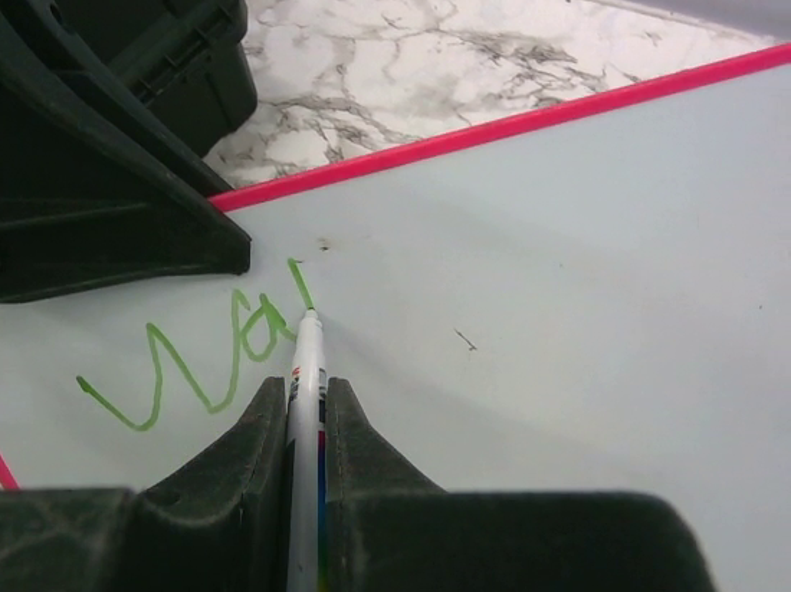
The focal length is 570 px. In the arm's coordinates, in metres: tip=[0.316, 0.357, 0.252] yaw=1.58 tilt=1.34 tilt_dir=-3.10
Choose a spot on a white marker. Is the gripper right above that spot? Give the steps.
White marker: pixel (309, 380)
Spot straight below the gripper: (311, 393)
Error right in the picture ≈ 0.000 m
Error up in the picture ≈ 0.003 m
Picture right, in the arm's axes = (cos(yaw), sin(yaw)) = (cos(1.58), sin(1.58)) = (-0.009, 1.000)
Picture up, in the arm's axes = (-sin(yaw), cos(yaw)) = (-1.000, -0.009)
Move = error right * picture right + error up * picture up = 0.000 * (-0.009, 1.000) + 0.003 * (-1.000, -0.009) = (-0.003, 0.000) m
Goal = tip + move = (0.316, 0.357) + (-0.003, 0.000) = (0.313, 0.357) m
Length of the move = sqrt((-0.003)^2 + 0.000^2) = 0.003 m
Lined up (within 0.02 m)? 0.003 < 0.02, so yes
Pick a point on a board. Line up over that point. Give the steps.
Board: pixel (552, 288)
Spot straight below the gripper: (311, 393)
Error right in the picture ≈ 0.075 m
Error up in the picture ≈ 0.044 m
Picture right, in the arm's axes = (cos(yaw), sin(yaw)) = (cos(1.58), sin(1.58)) = (-0.009, 1.000)
Picture up, in the arm's axes = (-sin(yaw), cos(yaw)) = (-1.000, -0.009)
Move = error right * picture right + error up * picture up = 0.075 * (-0.009, 1.000) + 0.044 * (-1.000, -0.009) = (-0.045, 0.075) m
Goal = tip + move = (0.316, 0.357) + (-0.045, 0.075) = (0.271, 0.432) m
Length of the move = sqrt((-0.045)^2 + 0.075^2) = 0.087 m
Lined up already (within 0.02 m)? 0.087 >= 0.02, so no
